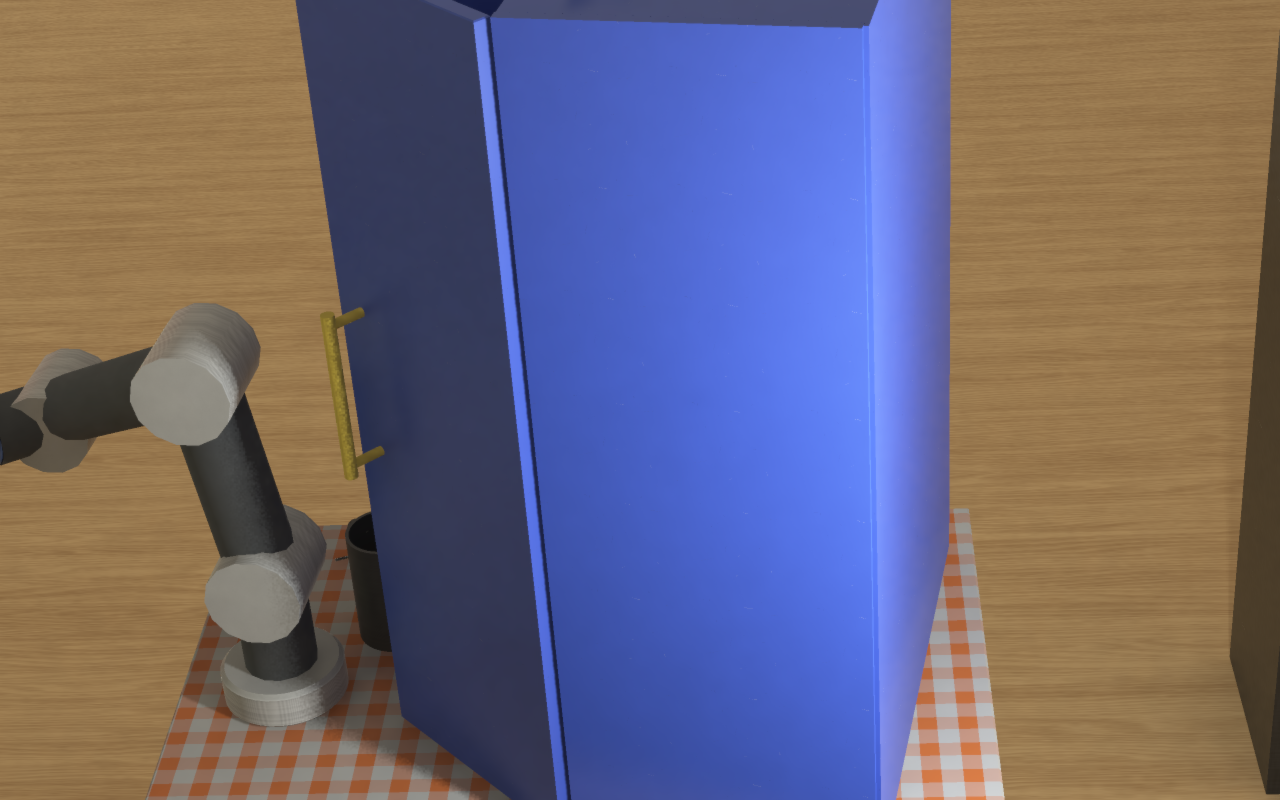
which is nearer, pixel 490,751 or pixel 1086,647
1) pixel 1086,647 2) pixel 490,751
2
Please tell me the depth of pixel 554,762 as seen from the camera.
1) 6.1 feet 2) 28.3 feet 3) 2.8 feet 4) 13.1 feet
1
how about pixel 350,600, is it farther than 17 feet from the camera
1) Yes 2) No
2
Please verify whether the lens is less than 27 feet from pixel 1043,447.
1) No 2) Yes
2
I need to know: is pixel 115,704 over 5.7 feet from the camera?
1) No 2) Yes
2
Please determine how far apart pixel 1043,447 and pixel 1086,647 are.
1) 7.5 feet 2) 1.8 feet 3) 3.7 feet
2
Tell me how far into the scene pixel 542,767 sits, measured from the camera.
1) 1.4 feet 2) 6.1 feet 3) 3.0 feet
2
